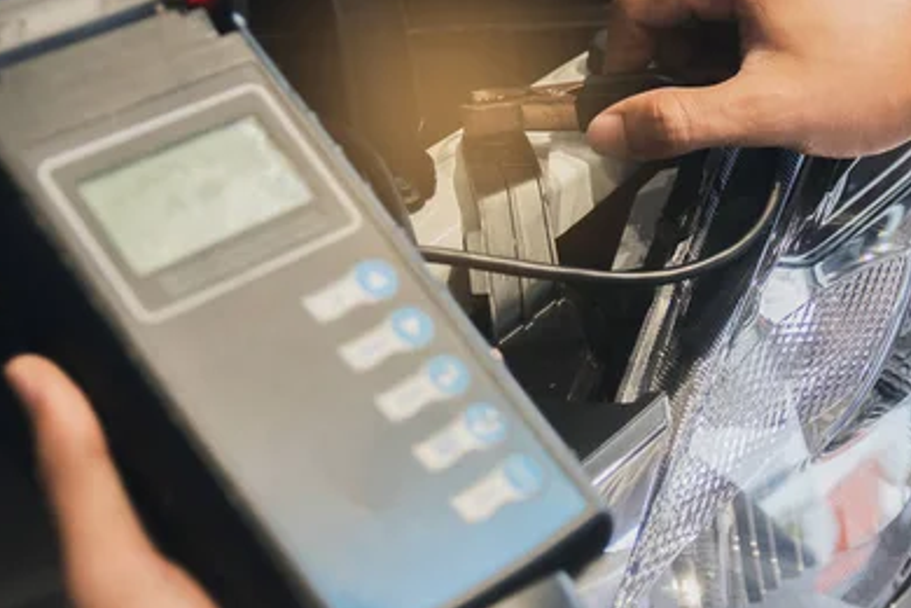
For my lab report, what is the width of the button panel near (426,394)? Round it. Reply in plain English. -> Edge to edge, the button panel near (426,394) spans 0.03 meters.
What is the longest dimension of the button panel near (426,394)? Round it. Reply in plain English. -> The length of the button panel near (426,394) is about 0.07 meters.
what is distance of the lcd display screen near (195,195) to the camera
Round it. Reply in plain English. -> From the lens, the lcd display screen near (195,195) is about 0.56 meters away.
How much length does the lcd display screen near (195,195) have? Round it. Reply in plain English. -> Based on the photo, the length of the lcd display screen near (195,195) is estimated at 0.05 meters.
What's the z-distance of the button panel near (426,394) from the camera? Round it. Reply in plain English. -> Seen from the camera, the button panel near (426,394) lies at a depth of 0.55 meters.
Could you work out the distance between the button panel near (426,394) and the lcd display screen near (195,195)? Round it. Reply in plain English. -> The lcd display screen near (195,195) lies at a distance from the button panel near (426,394) of about 0.08 meters.
